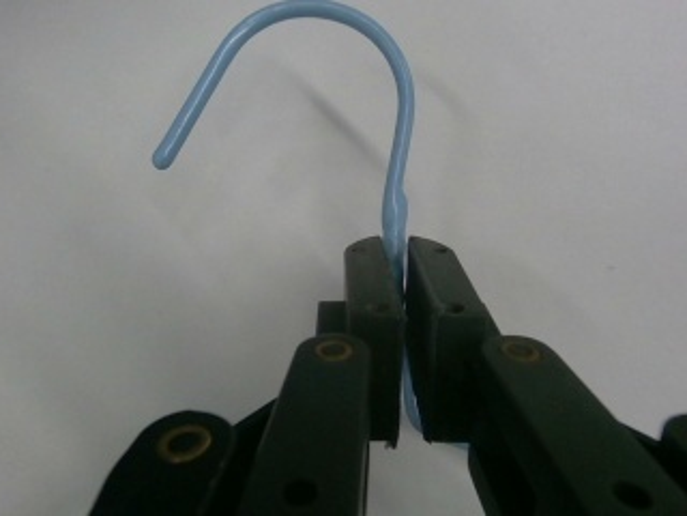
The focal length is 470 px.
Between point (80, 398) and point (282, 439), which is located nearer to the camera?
point (282, 439)

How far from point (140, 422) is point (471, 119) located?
5.15 inches

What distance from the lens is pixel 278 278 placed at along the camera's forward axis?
134mm

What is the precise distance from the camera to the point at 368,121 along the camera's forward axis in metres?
0.14

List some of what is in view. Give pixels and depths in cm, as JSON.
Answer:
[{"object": "hook", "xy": [404, 119], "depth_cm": 14.3}]

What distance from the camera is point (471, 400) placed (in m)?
0.07

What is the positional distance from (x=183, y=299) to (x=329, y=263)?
4.2 centimetres

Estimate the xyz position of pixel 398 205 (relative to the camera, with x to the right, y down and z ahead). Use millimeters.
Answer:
(16, -15, 134)

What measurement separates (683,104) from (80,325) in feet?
0.65

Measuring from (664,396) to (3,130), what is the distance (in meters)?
0.21

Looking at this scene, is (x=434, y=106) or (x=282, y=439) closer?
(x=282, y=439)

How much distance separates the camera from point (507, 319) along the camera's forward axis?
0.13 meters

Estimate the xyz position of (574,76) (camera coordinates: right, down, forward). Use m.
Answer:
(0.076, -0.059, 0.151)

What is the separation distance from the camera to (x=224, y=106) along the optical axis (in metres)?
0.14

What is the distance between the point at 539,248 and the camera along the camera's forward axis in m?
0.14

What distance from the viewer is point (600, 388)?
0.425 feet

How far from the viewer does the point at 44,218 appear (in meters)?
0.14

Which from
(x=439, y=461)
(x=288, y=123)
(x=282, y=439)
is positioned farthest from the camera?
(x=288, y=123)
